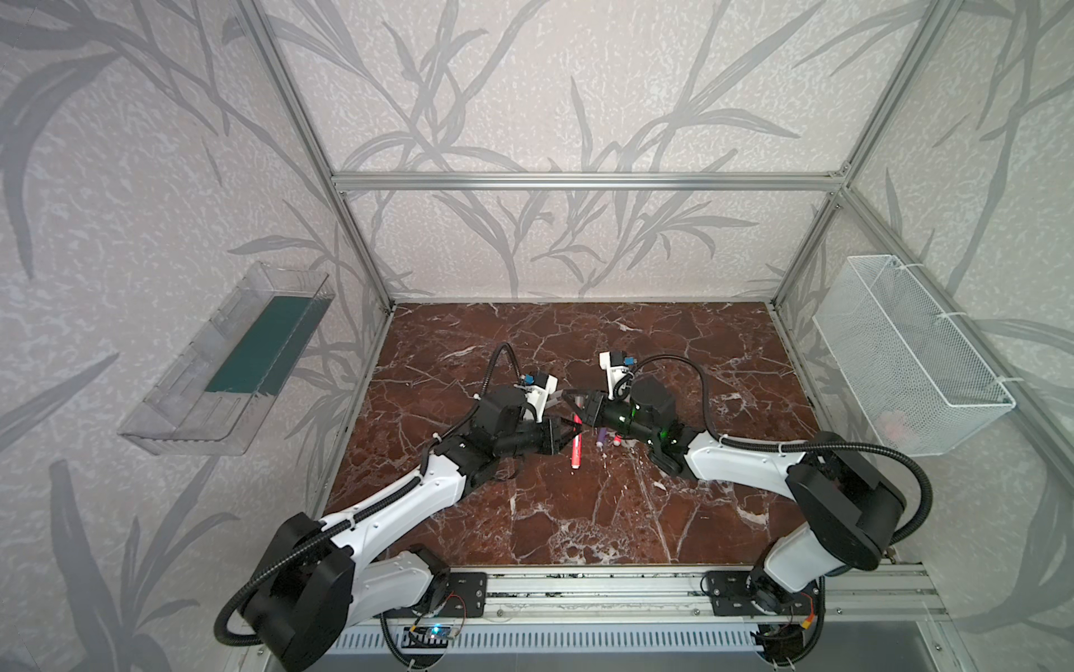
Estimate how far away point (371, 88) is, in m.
0.830
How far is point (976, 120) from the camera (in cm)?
68.6
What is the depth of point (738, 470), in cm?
56.9
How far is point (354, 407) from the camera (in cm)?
105.9
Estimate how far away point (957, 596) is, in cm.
71.8
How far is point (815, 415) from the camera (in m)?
1.018
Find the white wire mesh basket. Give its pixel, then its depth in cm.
(931, 395), 62.0 cm
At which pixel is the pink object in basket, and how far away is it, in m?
(893, 429), 0.741 m
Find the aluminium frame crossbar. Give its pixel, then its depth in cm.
(345, 183), 95.3 cm
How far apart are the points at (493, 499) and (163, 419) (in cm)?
55.4
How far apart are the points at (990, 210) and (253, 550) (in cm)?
139.5
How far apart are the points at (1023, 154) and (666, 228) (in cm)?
63.6
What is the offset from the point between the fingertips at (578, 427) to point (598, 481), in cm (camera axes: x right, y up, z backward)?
4.8, -13.9, -9.5
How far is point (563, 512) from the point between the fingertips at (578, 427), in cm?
19.8
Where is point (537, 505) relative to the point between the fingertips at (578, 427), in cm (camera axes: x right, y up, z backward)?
-8.2, -17.8, -6.5
